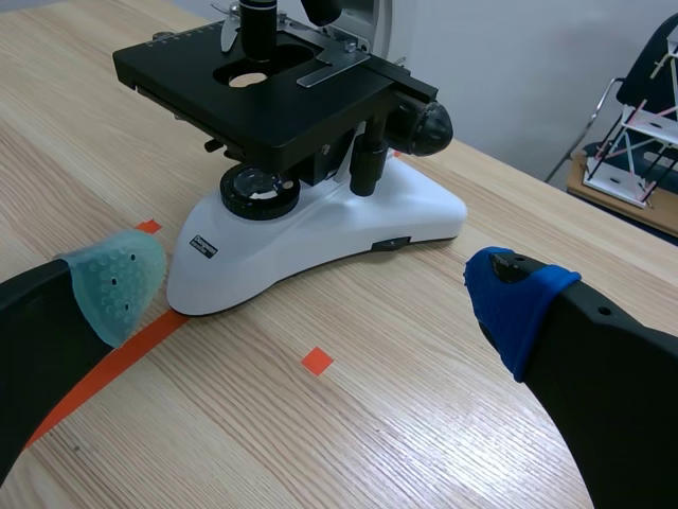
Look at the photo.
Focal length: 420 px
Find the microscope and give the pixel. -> (349, 217)
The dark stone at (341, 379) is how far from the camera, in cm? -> not in view
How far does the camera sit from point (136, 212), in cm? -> 41.5cm
